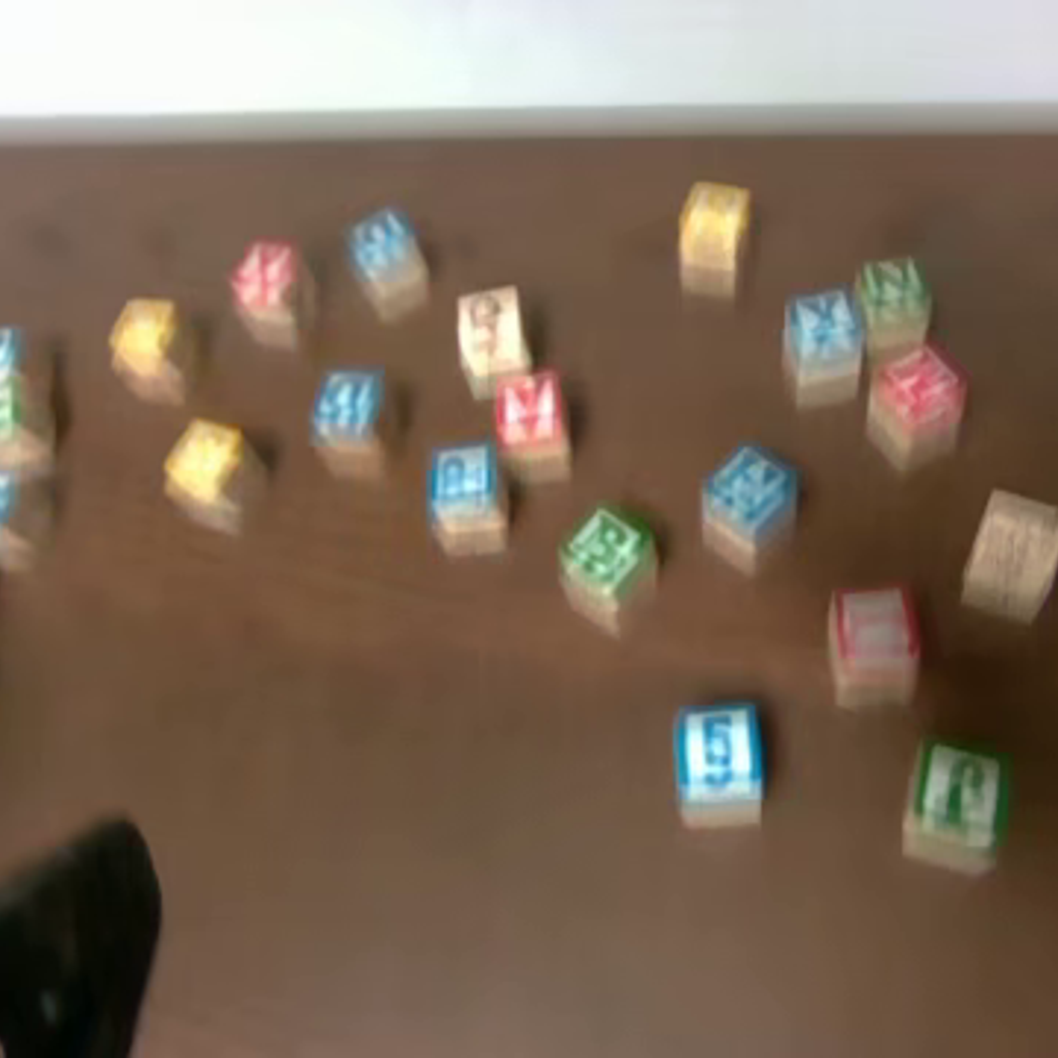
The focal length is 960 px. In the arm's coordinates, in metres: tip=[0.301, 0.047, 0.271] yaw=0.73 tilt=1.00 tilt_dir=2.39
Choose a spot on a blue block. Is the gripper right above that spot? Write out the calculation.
Blue block: pixel (753, 483)
Spot straight below the gripper: (724, 1051)
Gap right in the image ≈ 0.026 m
Gap up in the image ≈ 0.206 m
Image right, in the arm's axes = (cos(yaw), sin(yaw)) = (cos(0.73), sin(0.73)) = (0.745, 0.667)
Image up, in the arm's axes = (-sin(yaw), cos(yaw)) = (-0.667, 0.745)
Move = gap right * image right + gap up * image up = 0.026 * (0.745, 0.667) + 0.206 * (-0.667, 0.745) = (-0.118, 0.171) m
Target = tip + move = (0.301, 0.047) + (-0.118, 0.171) = (0.183, 0.218) m
Distance to move = sqrt((-0.118)^2 + 0.171^2) = 0.208 m
Lined up (within 0.02 m)? 0.208 >= 0.02, so no
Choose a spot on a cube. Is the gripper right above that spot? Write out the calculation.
Cube: pixel (1015, 556)
Spot straight below the gripper: (724, 1051)
Gap right in the image ≈ 0.123 m
Gap up in the image ≈ 0.165 m
Image right, in the arm's axes = (cos(yaw), sin(yaw)) = (cos(0.73), sin(0.73)) = (0.745, 0.667)
Image up, in the arm's axes = (-sin(yaw), cos(yaw)) = (-0.667, 0.745)
Move = gap right * image right + gap up * image up = 0.123 * (0.745, 0.667) + 0.165 * (-0.667, 0.745) = (-0.018, 0.205) m
Target = tip + move = (0.301, 0.047) + (-0.018, 0.205) = (0.283, 0.252) m
Distance to move = sqrt((-0.018)^2 + 0.205^2) = 0.206 m
Lined up (within 0.02 m)? 0.206 >= 0.02, so no
